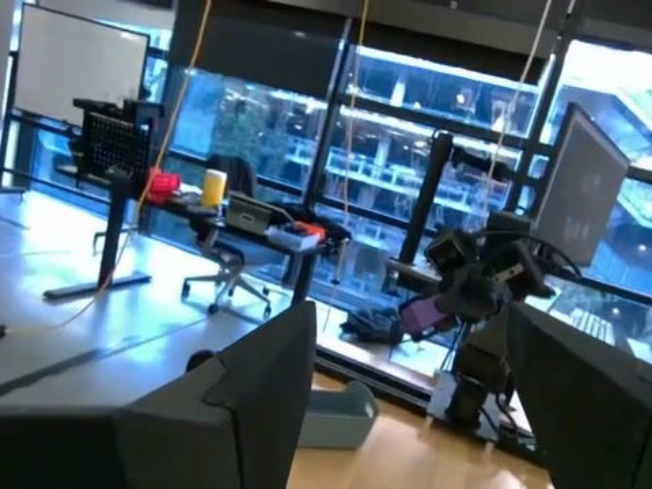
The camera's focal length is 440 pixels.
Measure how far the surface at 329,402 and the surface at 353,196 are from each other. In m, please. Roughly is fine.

3.10 m

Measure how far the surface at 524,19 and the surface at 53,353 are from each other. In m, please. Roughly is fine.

3.46 m

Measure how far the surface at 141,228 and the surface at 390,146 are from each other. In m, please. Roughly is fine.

2.42 m

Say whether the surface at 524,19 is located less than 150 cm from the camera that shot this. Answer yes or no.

no

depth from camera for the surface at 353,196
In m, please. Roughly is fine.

3.69 m

